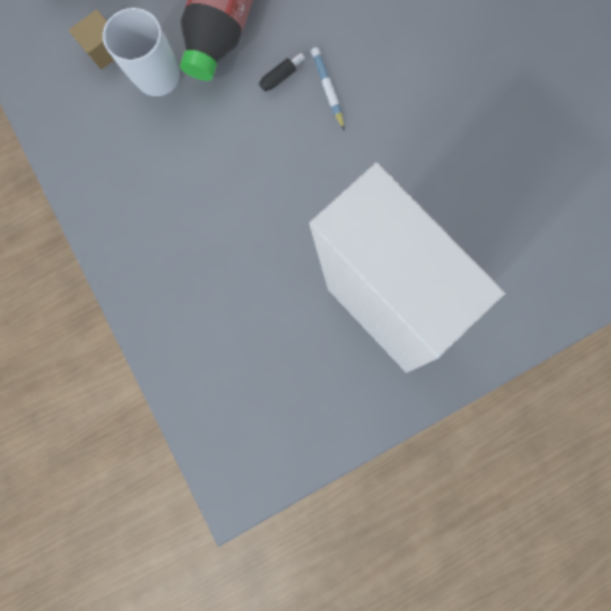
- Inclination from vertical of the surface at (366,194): 90°
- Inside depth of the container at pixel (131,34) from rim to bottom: 0.068 m
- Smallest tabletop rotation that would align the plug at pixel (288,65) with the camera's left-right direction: 39°
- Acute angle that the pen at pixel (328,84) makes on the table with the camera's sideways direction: 71°
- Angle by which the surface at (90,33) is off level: 0°
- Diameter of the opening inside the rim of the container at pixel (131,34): 0.046 m
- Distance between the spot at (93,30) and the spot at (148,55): 0.088 m
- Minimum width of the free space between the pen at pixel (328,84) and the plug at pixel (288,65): 0.008 m
